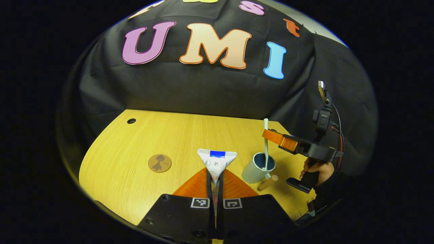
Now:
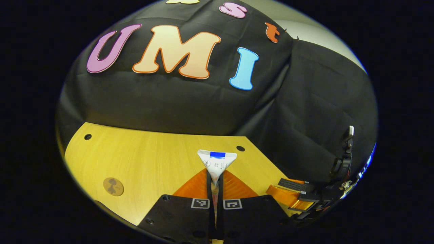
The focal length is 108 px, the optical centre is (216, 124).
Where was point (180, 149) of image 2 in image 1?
[224, 128]
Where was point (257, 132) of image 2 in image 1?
[289, 117]
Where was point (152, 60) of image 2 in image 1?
[196, 53]
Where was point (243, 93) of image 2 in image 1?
[276, 81]
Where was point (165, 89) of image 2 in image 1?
[209, 77]
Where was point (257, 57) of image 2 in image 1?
[285, 50]
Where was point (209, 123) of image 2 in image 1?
[247, 108]
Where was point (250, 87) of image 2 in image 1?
[282, 76]
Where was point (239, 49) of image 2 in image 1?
[268, 43]
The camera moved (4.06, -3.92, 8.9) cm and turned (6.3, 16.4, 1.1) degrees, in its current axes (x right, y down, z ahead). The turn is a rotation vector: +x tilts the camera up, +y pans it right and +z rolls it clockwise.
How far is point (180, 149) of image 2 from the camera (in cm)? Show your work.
Match in image 1: (224, 128)
Lens distortion: too large to triangulate
Depth ~ 46.1 cm
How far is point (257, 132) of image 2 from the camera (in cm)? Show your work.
Match in image 1: (289, 117)
Lens distortion: too large to triangulate
Depth ~ 85.7 cm
